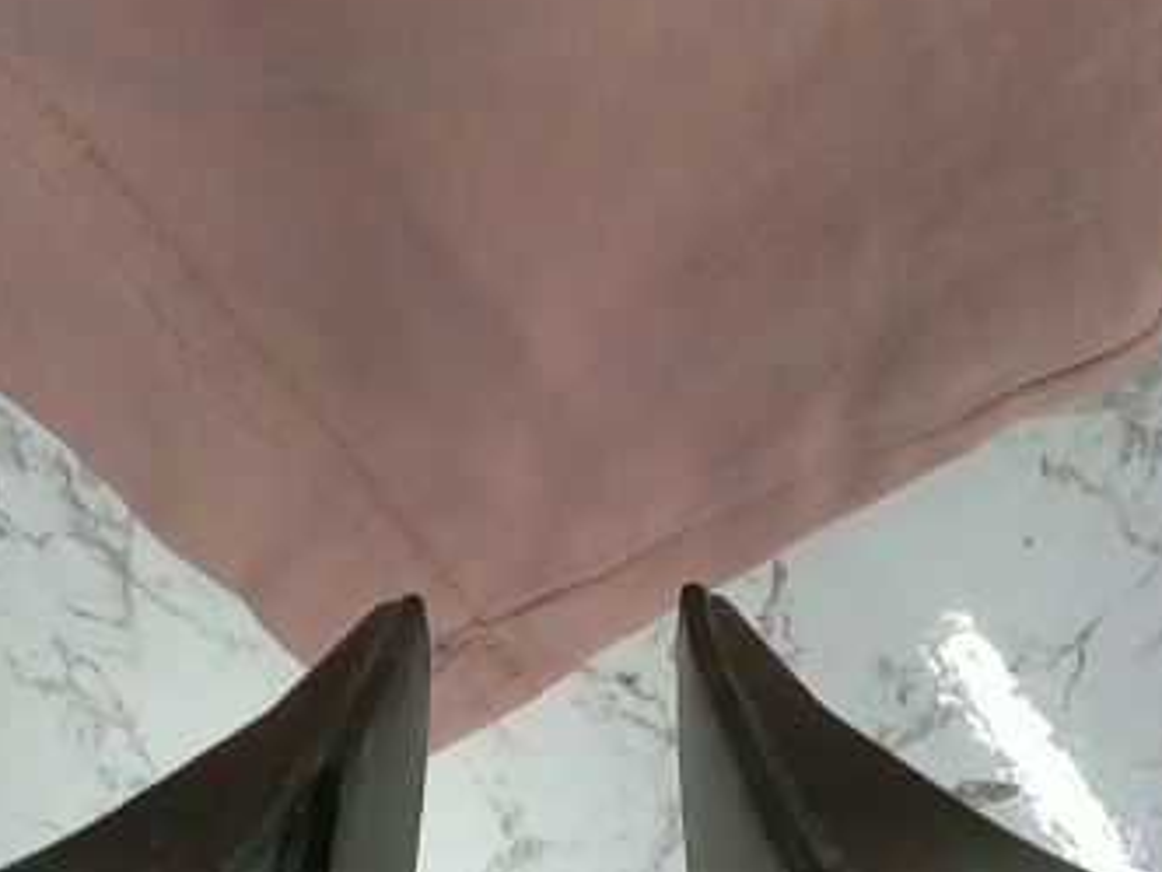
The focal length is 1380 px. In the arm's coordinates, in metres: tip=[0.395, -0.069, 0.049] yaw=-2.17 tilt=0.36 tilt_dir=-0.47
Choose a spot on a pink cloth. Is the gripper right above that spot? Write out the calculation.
Pink cloth: pixel (523, 99)
Going straight down, the gripper lands at: (562, 465)
Error right in the picture ~ -0.005 m
Error up in the picture ~ 0.048 m
Picture right, in the arm's axes = (cos(yaw), sin(yaw)) = (cos(-2.17), sin(-2.17)) = (-0.564, -0.826)
Picture up, in the arm's axes = (-sin(yaw), cos(yaw)) = (0.826, -0.564)
Move = error right * picture right + error up * picture up = -0.005 * (-0.564, -0.826) + 0.048 * (0.826, -0.564) = (0.042, -0.023) m
New position = tip + move = (0.395, -0.069) + (0.042, -0.023) = (0.437, -0.092) m
Length of the move = sqrt(0.042**2 + (-0.023)**2) = 0.048 m
Lined up (within 0.02 m)? 0.048 >= 0.02, so no
